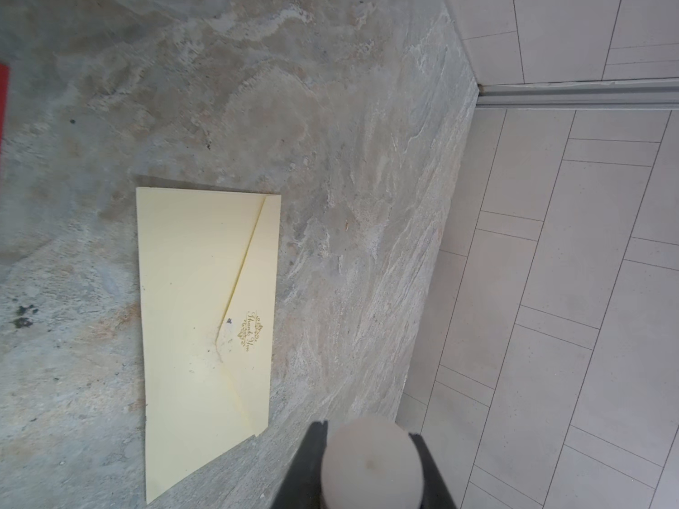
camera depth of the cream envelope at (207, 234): 215mm.
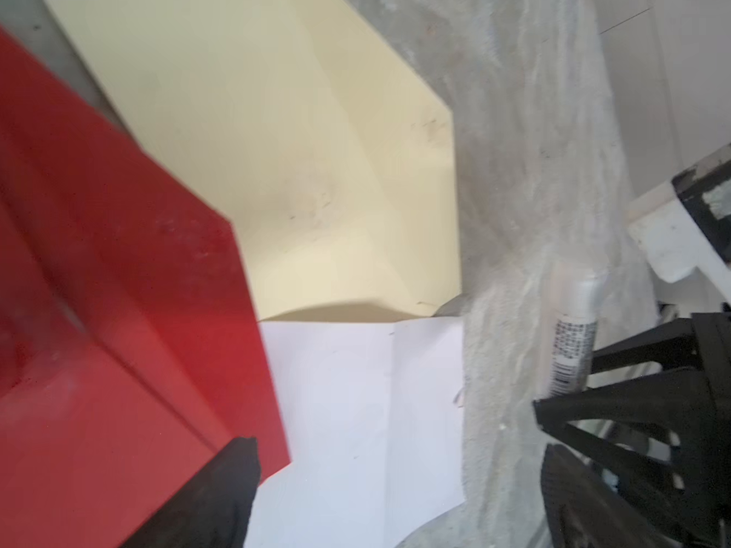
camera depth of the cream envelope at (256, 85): 196mm.
